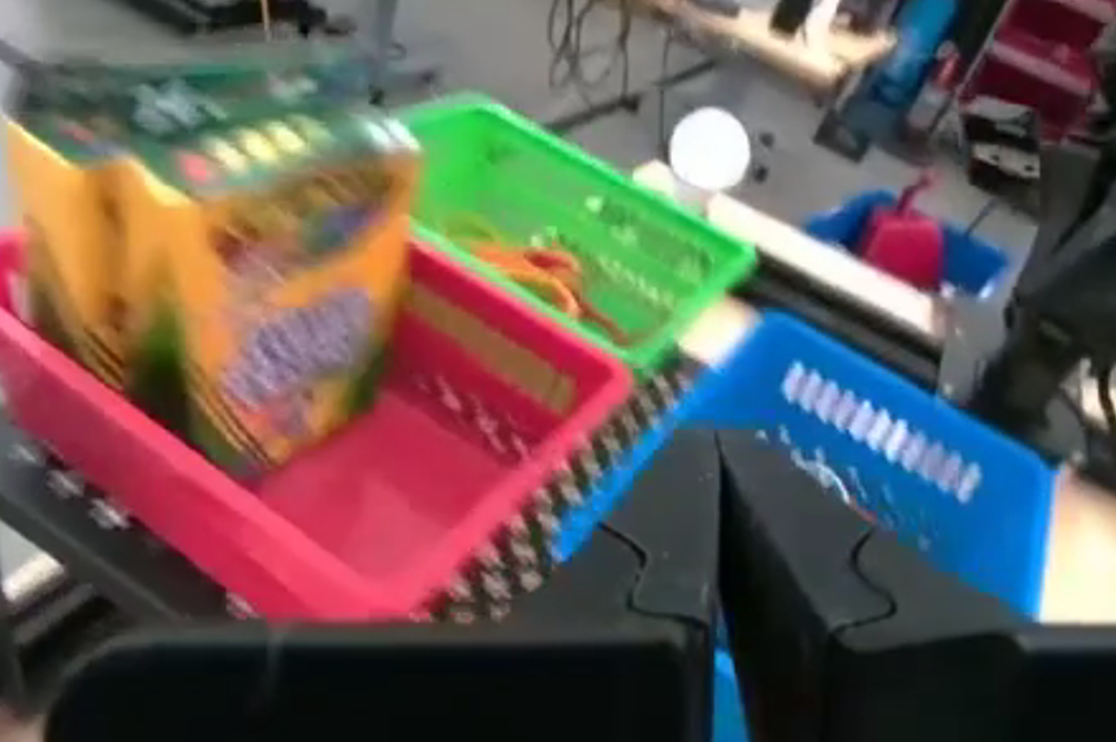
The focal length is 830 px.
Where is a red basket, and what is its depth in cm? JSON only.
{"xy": [448, 420], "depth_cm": 28.3}
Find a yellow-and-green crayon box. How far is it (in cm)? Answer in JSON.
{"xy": [263, 204], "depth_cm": 19.2}
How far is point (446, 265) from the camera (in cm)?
26.7
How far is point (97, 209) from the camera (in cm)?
18.5
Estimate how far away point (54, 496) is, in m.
0.22
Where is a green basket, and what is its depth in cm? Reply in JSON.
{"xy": [512, 181], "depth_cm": 38.0}
